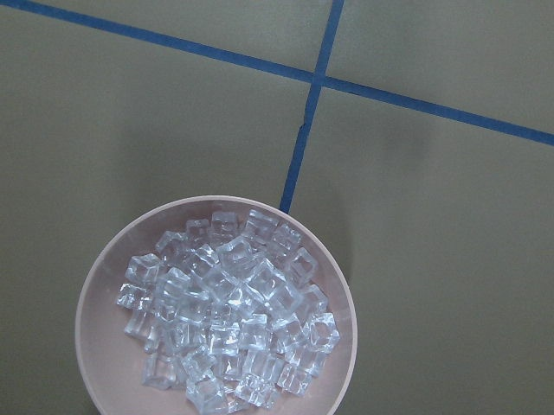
| depth reading for the point at (422, 186) | 37.8 cm. |
| depth of the point at (105, 106) | 37.8 cm. |
| the point at (265, 301) or the point at (530, 152) farther away | The point at (530, 152). |
| camera depth of the point at (499, 143) | 37.5 cm. |
| d(the point at (22, 220), the point at (530, 152)) | 48.6 cm. |
| the point at (363, 158) depth from viewpoint | 37.7 cm. |
